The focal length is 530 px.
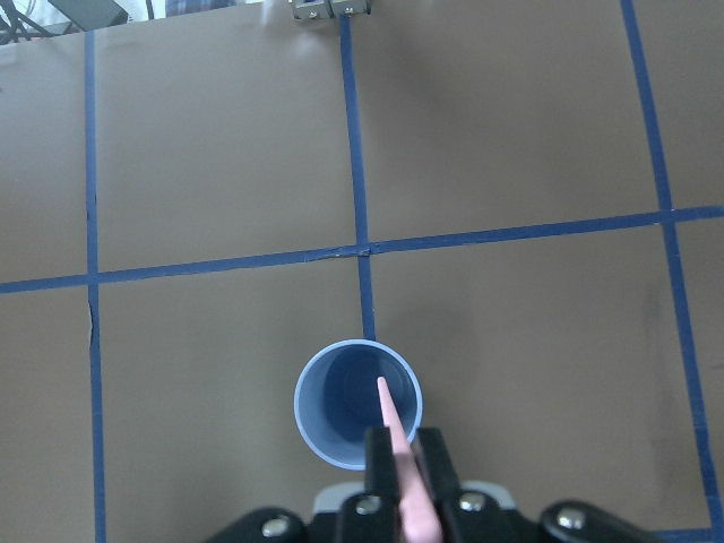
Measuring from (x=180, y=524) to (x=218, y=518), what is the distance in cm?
3.3

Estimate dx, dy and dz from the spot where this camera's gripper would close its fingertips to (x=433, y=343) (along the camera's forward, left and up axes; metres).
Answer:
(0.262, -0.044, 0.000)

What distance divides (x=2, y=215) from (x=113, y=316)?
15.1cm

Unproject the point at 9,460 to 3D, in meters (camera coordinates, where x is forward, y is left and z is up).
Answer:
(0.455, 0.309, -0.165)

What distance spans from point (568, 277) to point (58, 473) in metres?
0.457

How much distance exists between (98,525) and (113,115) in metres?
0.360

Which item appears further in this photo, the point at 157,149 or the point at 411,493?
the point at 157,149

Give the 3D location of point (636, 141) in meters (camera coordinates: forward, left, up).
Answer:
(0.422, -0.218, 0.104)

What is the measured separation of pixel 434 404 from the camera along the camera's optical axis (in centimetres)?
41.6

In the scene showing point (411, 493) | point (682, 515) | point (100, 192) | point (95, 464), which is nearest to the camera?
point (411, 493)

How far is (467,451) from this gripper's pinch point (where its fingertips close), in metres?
0.270

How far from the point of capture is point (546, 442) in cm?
40.2

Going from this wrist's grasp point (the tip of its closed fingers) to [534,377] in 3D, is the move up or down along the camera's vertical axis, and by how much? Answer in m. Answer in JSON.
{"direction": "down", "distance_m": 0.025}

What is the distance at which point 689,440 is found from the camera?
1.279ft

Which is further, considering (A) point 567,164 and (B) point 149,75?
(B) point 149,75

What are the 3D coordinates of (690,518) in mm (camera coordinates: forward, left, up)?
(383, -239, -181)

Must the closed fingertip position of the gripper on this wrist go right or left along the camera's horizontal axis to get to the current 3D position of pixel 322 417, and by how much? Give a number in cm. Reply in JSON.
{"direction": "left", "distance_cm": 4.1}

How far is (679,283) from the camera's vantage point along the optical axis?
405 mm

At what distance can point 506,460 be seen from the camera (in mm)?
404

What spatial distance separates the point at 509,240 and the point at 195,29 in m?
0.343

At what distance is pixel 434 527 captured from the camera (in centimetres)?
11.7

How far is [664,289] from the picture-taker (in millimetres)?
405

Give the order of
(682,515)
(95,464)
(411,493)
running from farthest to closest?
(95,464), (682,515), (411,493)

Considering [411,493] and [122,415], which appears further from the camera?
[122,415]

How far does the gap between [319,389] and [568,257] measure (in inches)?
8.67

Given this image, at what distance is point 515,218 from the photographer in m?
0.426

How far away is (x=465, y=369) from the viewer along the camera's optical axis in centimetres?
41.6
